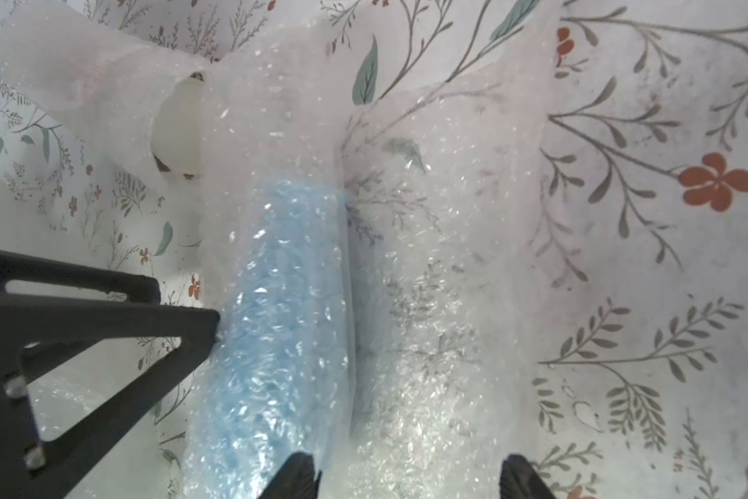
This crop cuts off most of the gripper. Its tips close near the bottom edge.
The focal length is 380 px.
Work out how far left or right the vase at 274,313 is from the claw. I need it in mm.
54 left
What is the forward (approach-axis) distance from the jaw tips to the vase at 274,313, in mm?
65
